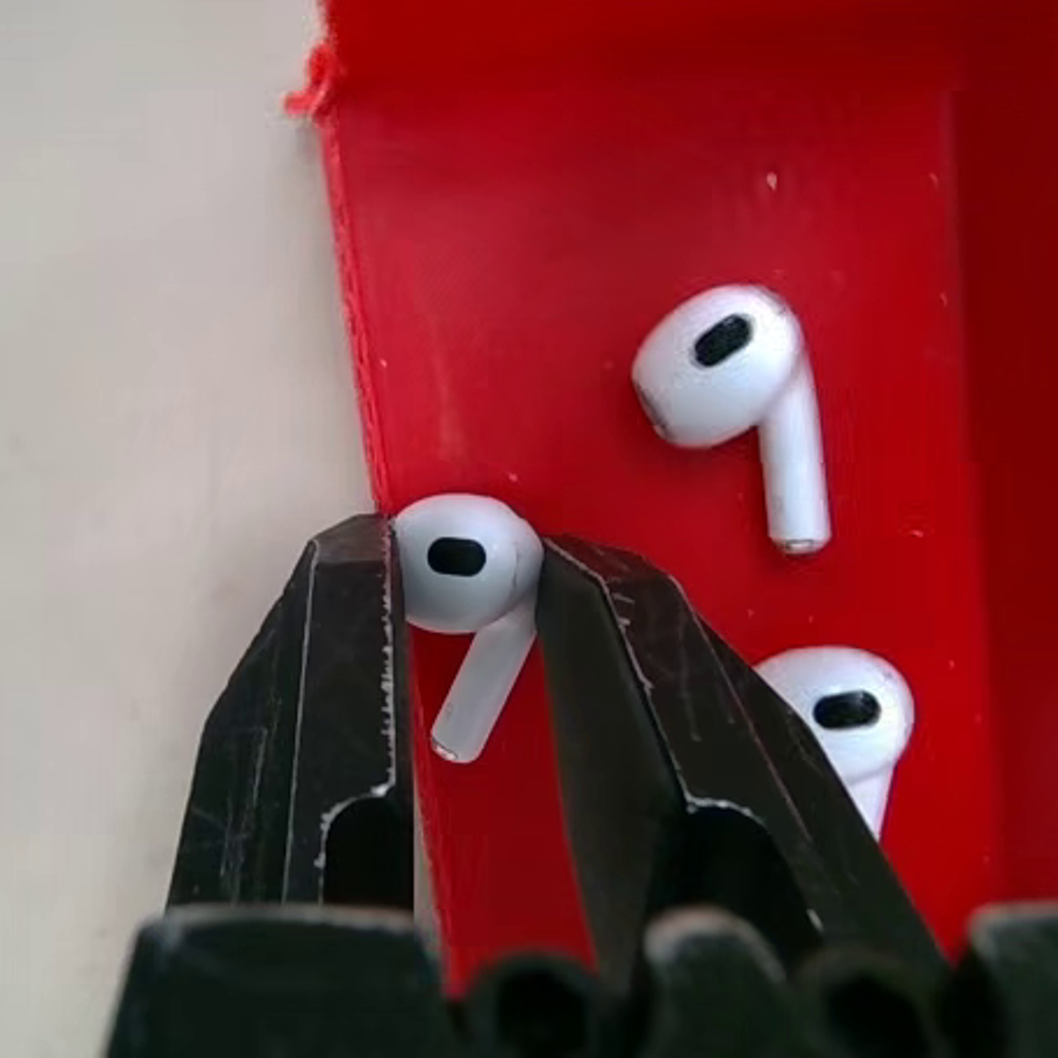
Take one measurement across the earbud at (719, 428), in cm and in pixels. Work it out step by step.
Physical size ≈ 1.7 cm
Edges: (667, 440), (817, 408)
Size in the image = √((817 - 667)² + (440 - 408)²) = 153 px
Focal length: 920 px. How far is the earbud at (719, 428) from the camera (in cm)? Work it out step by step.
Depth = focal length · physical size / size in the image = 920 · 1.7 / 153 = 10.2 cm
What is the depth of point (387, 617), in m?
0.074
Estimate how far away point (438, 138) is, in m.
0.105
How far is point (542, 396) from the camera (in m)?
0.109
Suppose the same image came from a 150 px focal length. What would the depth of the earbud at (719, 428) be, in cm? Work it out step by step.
Depth = focal length · physical size / size in the image = 150 · 1.7 / 153 = 1.7 cm
